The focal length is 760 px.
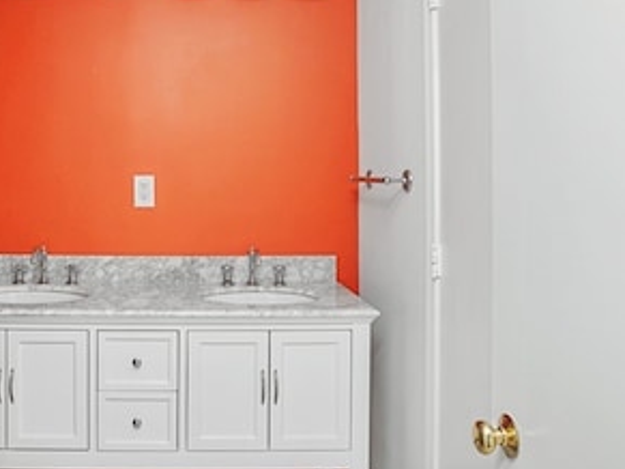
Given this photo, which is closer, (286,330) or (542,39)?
(542,39)

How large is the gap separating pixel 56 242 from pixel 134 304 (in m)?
0.67

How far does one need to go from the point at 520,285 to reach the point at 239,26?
2.18m

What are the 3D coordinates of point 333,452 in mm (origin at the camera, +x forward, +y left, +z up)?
(2463, -54, -665)

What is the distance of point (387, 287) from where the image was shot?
2.68 meters

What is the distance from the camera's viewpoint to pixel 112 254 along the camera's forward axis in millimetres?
2948

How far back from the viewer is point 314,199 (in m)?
3.07

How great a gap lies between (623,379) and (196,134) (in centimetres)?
232

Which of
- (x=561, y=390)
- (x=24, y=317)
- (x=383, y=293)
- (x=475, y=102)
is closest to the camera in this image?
(x=561, y=390)

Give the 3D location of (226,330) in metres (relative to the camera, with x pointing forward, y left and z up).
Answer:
(2.39, 0.27, -0.29)

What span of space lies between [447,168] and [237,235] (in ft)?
3.77

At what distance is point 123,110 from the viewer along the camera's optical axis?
9.57 ft

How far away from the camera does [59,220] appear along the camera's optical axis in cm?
291

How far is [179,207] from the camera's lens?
2.98 metres

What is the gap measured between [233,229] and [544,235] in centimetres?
213

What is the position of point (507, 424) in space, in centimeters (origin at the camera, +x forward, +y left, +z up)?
(109, -25, -25)

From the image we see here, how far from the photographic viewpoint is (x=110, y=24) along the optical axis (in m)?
2.88

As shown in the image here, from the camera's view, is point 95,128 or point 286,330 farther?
point 95,128

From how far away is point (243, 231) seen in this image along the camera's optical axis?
304 cm

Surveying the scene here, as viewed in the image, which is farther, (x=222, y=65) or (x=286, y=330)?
(x=222, y=65)

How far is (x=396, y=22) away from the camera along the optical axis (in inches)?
98.9

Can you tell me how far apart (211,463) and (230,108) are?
1331mm

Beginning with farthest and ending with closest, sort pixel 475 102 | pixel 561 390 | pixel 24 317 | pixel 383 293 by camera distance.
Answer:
pixel 383 293, pixel 24 317, pixel 475 102, pixel 561 390
